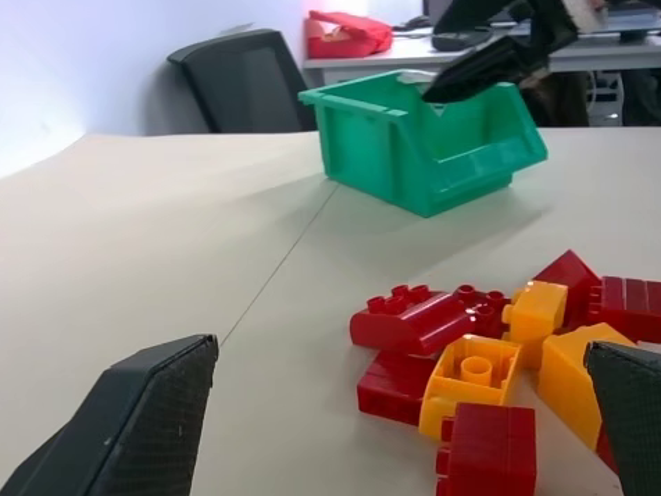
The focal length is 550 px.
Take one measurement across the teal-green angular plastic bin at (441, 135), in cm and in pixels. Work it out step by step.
Actual size ≈ 20.9 cm
Edges: (323, 163), (529, 116)
Size in pixels = √((529 − 323)² + (163 − 116)²) = 211 px
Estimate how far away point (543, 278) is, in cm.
32.5
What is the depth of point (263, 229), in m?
0.512
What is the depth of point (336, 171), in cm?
56.9
